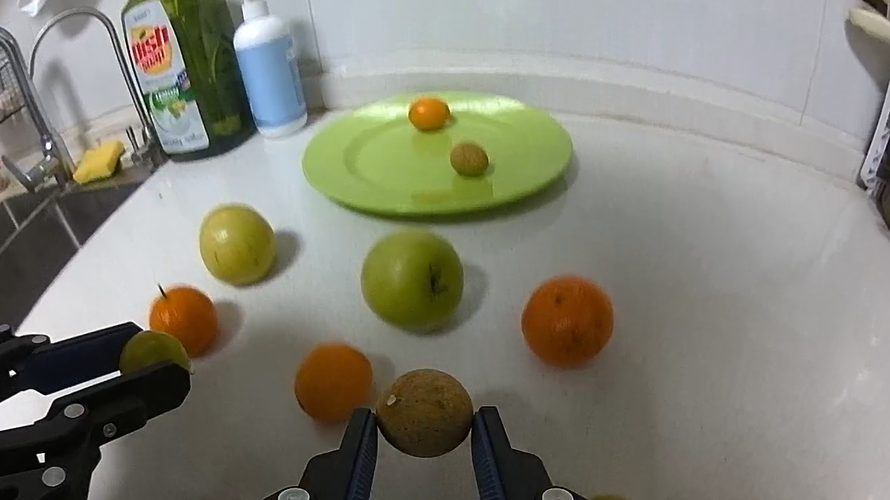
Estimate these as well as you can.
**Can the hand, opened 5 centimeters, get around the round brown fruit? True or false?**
true

